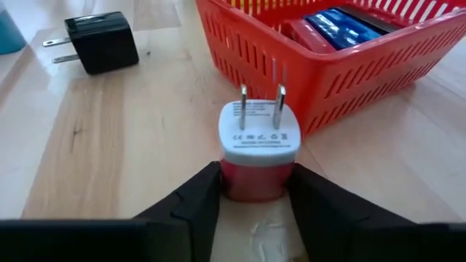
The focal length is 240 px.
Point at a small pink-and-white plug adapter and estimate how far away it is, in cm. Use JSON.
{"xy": [259, 148], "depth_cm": 7.0}
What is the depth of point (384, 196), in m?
0.10
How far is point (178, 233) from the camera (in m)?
0.05
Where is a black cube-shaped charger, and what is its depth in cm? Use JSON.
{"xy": [101, 44], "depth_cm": 14.5}
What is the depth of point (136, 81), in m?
0.15
